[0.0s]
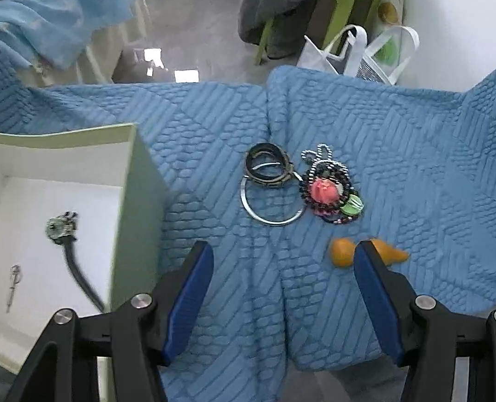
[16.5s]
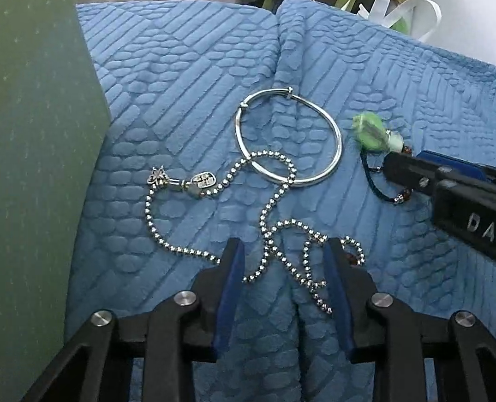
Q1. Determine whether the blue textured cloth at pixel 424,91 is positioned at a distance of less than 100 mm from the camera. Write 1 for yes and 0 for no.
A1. 0

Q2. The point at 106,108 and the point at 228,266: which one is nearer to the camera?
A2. The point at 228,266.

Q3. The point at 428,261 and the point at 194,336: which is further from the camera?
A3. The point at 428,261.

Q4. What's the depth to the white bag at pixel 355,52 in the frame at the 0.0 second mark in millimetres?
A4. 427 mm.

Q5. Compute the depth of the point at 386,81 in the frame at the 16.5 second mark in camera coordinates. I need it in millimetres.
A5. 202 mm.

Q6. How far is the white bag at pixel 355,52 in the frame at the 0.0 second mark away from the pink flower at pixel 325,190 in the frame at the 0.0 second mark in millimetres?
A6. 325 mm.

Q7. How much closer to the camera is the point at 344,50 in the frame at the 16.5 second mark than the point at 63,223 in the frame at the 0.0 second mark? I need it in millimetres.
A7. 41 mm.

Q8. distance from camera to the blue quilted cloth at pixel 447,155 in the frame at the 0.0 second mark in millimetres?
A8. 330 mm.

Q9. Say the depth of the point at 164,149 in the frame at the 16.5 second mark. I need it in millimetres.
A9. 149 mm.

